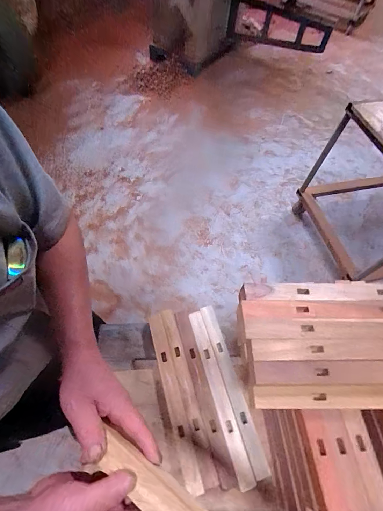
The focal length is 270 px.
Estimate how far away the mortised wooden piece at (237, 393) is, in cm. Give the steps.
Opposite edges: (206, 306), (264, 480)
Actual span ~ 38.1 cm
Span in the image = sqrt((264 - 206)**2 + (480 - 306)**2) = 183 px
Distance = focal length * actual span / span in the image = 270 * 38.1 / 183 = 56.2 cm
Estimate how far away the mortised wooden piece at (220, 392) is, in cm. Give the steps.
Opposite edges: (188, 315), (247, 491)
Actual span ~ 37.7 cm
Span in the image = sqrt((247 - 188)**2 + (491 - 315)**2) = 186 px
Distance = focal length * actual span / span in the image = 270 * 37.7 / 186 = 54.7 cm
